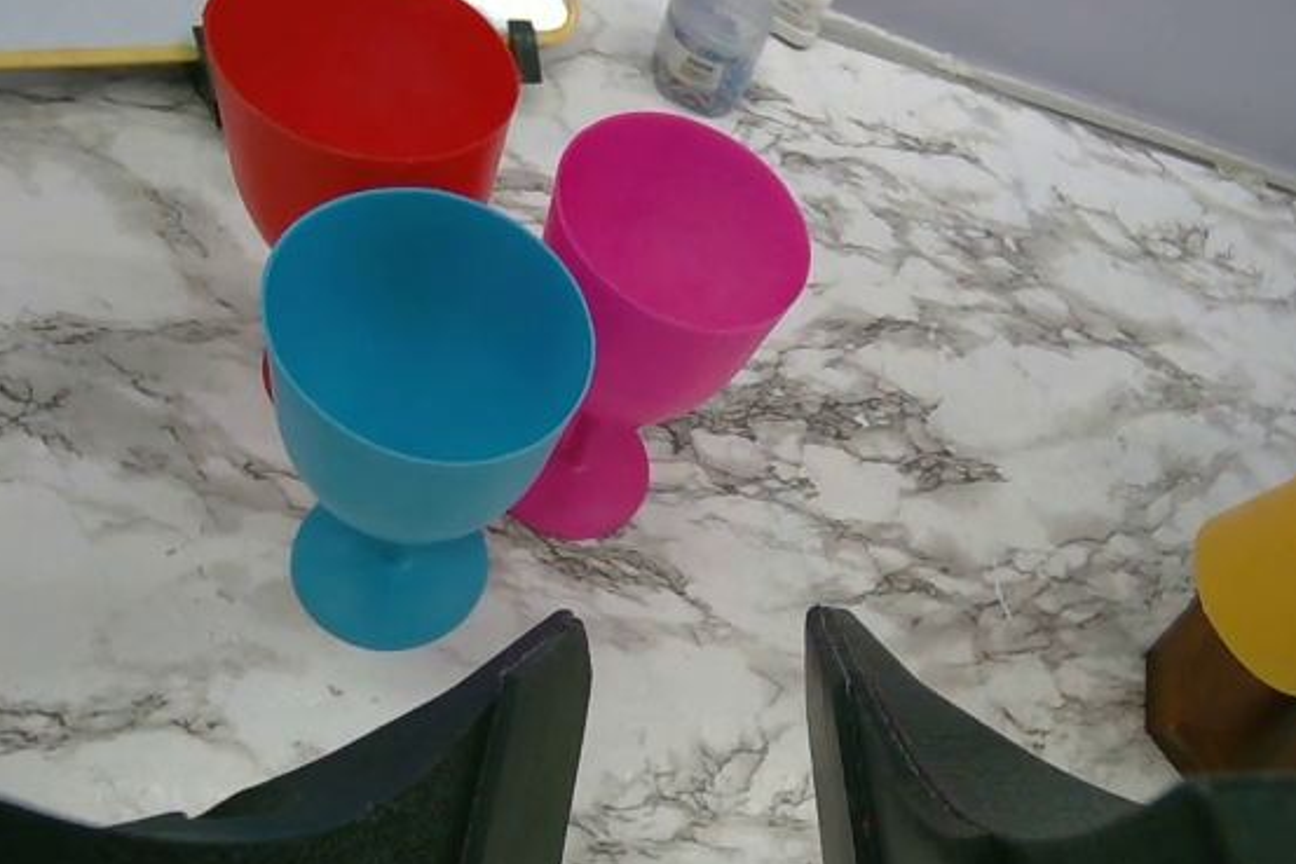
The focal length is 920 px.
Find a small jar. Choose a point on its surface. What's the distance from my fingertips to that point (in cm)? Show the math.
Where the fingertips would meet: at (695, 627), depth ≈ 14.9 cm
Small jar: at (718, 22), depth ≈ 50.5 cm
Ahead = object depth - fingertip depth = 50.5 - 14.9 = 35.6 cm
Right of the fingertips ≈ -0.5 cm
Down from the fingertips ≈ -29.0 cm
Straight-line distance = √(ahead² + right² + down²) = √(35.6² + (-0.5)² + (-29.0)²) = 45.9 cm
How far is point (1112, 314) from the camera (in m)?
0.61
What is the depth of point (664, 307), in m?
0.34
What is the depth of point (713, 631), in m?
0.41
